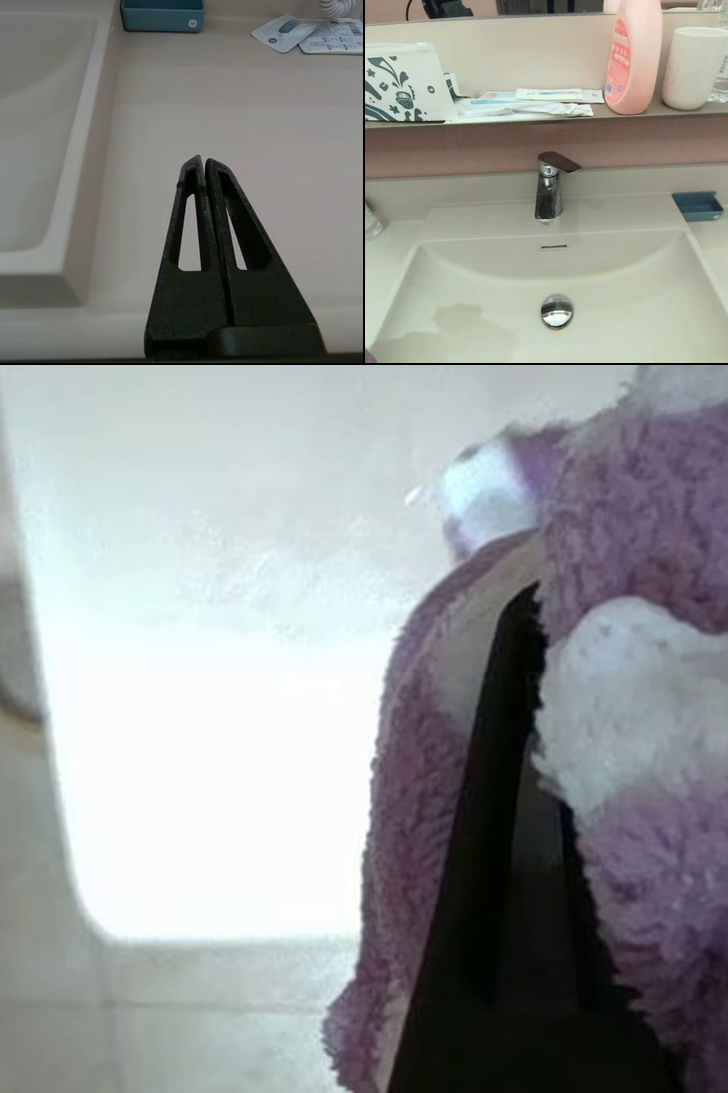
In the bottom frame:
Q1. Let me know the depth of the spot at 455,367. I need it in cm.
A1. 33.5 centimetres

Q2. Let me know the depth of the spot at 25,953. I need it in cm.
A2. 144.6 centimetres

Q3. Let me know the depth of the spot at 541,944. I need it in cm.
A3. 9.2 centimetres

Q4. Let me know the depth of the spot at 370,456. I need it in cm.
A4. 34.8 centimetres

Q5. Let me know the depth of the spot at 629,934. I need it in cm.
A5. 8.3 centimetres

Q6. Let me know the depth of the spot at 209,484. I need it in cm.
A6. 36.7 centimetres

